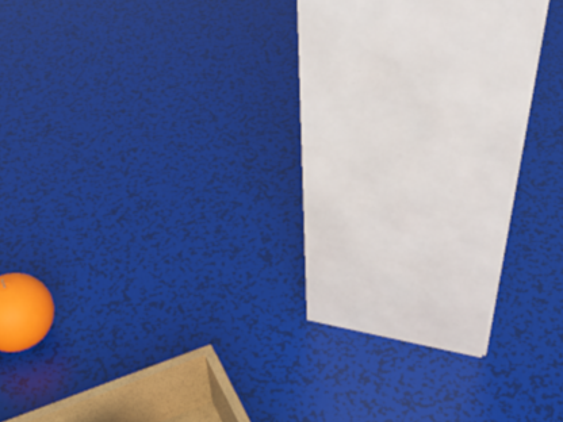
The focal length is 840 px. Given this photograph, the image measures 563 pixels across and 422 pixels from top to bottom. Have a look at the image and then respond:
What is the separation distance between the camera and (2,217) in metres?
1.066

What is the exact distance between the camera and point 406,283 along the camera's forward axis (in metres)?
0.835

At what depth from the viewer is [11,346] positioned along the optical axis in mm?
868

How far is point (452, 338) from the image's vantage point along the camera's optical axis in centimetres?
86.6

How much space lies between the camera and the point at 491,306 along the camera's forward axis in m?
0.825

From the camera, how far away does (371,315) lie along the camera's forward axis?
882 mm

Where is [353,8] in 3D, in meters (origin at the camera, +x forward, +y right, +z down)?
(0.656, 0.057, -0.159)

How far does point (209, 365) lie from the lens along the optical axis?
2.590ft

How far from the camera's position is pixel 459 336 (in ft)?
2.824

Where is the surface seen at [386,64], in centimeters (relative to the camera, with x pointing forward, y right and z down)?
(68.0, 8.5, -11.9)

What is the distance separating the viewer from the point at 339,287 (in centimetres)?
86.9

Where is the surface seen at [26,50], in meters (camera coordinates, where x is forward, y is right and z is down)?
(1.381, -0.423, -0.266)
